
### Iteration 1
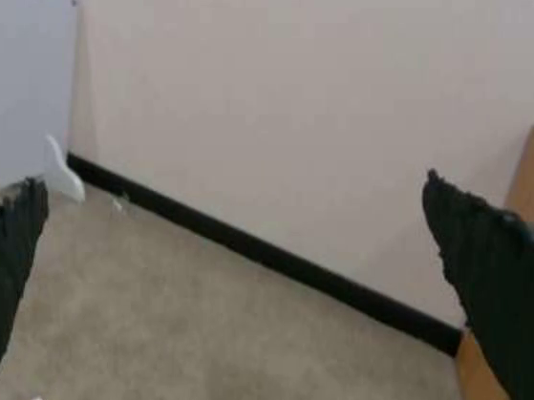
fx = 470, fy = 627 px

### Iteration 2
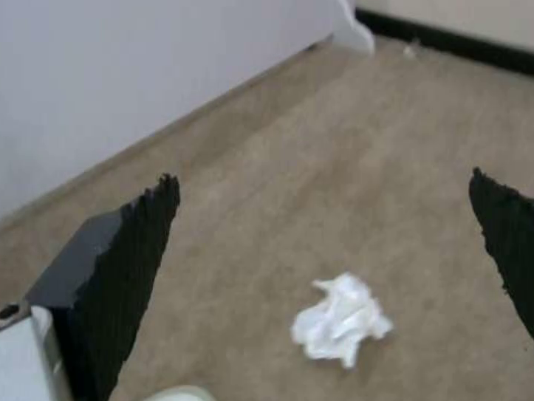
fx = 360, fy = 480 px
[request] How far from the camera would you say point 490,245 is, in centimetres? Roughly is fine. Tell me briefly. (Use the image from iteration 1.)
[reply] Along the camera's viewing axis, point 490,245 is 11 centimeters out.
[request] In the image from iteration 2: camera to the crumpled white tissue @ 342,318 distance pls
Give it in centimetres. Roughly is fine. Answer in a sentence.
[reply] Along the camera's viewing axis, the crumpled white tissue @ 342,318 is 41 centimeters out.
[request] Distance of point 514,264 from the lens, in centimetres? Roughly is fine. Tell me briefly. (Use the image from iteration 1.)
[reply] The picture puts point 514,264 at a depth of 10 centimeters.
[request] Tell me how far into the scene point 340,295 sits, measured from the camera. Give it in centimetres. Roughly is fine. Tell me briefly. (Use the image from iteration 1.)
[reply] The distance between the lens and point 340,295 is 121 centimeters.
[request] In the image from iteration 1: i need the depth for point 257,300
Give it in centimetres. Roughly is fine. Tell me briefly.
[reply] Measured from the camera, point 257,300 is 109 centimeters away.
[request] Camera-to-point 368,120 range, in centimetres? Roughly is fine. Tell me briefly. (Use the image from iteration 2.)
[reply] The depth of point 368,120 is 73 centimeters.
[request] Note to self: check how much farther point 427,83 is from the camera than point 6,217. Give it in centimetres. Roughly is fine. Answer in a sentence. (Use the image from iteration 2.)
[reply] Point 427,83 is more remote from the camera than point 6,217 by 20 centimeters.
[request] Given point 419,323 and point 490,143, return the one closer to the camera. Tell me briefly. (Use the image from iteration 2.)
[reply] Depth-wise, of point 419,323 and point 490,143, the nearer is point 419,323.
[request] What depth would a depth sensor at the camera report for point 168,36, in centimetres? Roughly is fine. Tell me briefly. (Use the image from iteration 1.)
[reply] Point 168,36 has a depth from the camera of 120 centimeters.
